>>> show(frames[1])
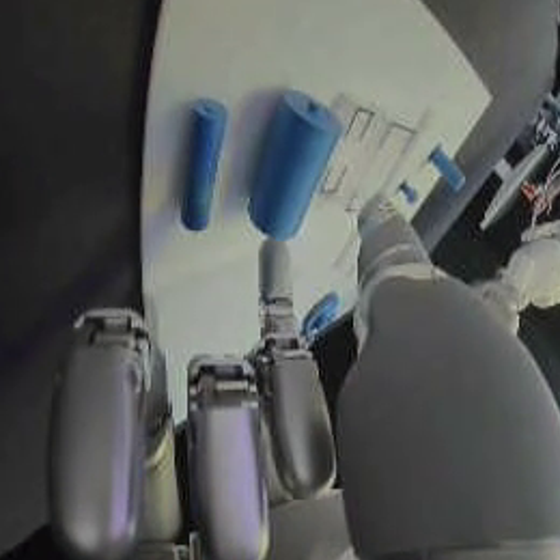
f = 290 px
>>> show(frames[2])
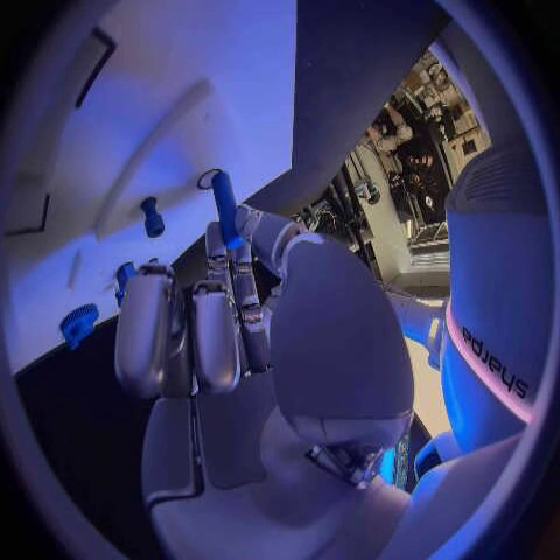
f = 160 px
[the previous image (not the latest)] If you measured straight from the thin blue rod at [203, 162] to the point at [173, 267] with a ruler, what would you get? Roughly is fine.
around 7 centimetres
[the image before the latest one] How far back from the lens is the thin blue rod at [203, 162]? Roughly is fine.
around 12 centimetres
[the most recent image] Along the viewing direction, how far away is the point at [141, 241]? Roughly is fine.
around 11 centimetres
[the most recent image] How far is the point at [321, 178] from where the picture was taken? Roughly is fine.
around 34 centimetres
